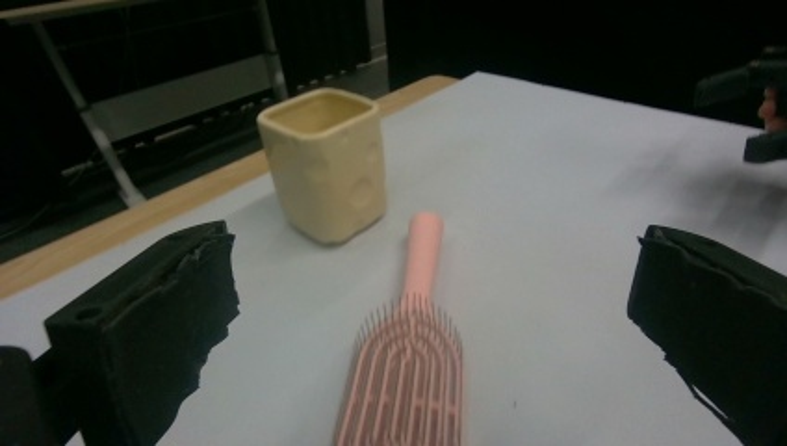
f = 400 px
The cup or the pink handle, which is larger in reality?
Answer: The cup.
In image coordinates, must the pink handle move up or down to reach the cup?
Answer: Up.
